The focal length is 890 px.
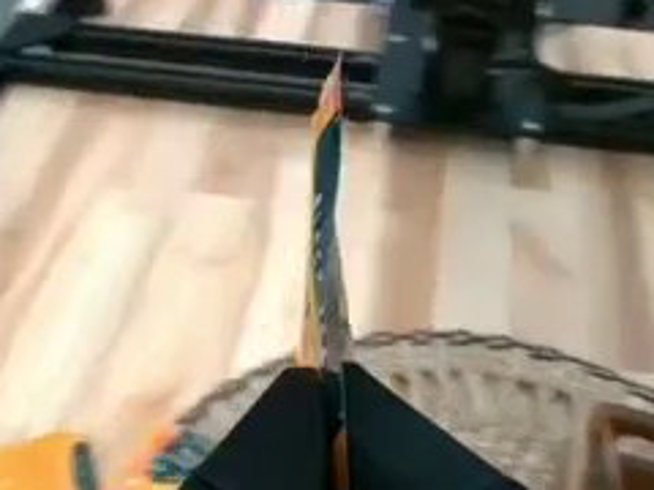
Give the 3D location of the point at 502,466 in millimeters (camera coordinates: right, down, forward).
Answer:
(89, 114, 462)

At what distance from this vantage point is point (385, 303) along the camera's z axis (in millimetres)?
549

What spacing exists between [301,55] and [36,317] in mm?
324

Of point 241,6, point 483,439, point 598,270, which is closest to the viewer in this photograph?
point 483,439

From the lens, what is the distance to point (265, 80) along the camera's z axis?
703 millimetres

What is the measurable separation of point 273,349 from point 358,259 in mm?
94

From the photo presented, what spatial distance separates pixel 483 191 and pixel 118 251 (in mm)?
258

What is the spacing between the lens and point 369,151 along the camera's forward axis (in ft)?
2.183

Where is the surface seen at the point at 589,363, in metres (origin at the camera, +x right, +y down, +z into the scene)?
(0.150, 0.068, 0.523)

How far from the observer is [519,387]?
1.650 ft

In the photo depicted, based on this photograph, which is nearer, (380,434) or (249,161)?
(380,434)

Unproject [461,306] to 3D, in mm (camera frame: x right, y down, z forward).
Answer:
(81, 38, 551)

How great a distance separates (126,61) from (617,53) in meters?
0.419

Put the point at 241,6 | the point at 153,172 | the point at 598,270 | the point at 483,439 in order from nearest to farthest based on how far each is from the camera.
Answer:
1. the point at 483,439
2. the point at 598,270
3. the point at 153,172
4. the point at 241,6

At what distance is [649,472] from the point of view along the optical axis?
16.80 inches

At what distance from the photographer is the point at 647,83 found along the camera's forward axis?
2.354 ft

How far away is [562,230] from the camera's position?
2.002 feet

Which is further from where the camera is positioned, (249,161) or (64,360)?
(249,161)

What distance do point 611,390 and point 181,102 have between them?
0.389 meters

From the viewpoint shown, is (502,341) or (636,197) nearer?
(502,341)

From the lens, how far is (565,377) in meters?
0.509

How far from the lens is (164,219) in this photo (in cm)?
59.5

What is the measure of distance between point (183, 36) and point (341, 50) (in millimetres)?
134
